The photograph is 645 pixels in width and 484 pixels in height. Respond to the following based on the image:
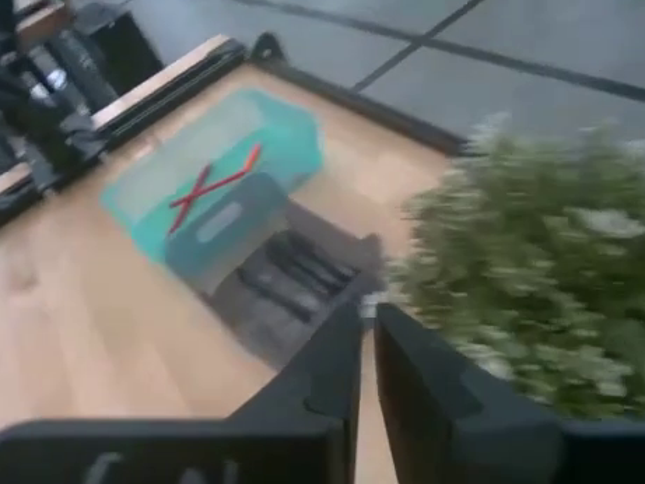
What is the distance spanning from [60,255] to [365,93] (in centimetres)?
196.9

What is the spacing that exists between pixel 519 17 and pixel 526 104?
32.03 inches

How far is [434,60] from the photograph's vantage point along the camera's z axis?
235.6cm

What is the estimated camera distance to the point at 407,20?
276.9 centimetres

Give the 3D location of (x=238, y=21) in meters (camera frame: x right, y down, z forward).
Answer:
(-0.659, -1.731, 3.565)

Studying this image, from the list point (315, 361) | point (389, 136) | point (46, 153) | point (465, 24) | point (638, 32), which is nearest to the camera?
point (315, 361)

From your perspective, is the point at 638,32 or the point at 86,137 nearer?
the point at 86,137

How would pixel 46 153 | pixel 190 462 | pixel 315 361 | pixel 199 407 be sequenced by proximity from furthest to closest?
pixel 46 153 > pixel 199 407 > pixel 315 361 > pixel 190 462

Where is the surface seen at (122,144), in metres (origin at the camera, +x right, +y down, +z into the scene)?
(-0.353, -0.172, 0.807)

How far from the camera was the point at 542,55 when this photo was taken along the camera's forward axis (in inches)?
83.10

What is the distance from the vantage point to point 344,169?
0.58m

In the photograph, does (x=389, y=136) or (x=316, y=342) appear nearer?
(x=316, y=342)

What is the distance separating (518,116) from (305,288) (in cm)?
174.3

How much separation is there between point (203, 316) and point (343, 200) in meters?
0.21

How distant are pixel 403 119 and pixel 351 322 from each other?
545 millimetres

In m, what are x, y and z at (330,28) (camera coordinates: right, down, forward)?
(0.056, -1.419, 3.007)

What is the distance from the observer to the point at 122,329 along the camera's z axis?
1.679 ft

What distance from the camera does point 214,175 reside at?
0.66m

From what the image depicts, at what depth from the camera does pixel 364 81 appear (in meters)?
2.43

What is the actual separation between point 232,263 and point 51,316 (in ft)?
0.82

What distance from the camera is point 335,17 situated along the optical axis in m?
3.10

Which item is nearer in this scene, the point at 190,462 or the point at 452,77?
the point at 190,462

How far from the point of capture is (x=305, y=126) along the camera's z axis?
1.911ft
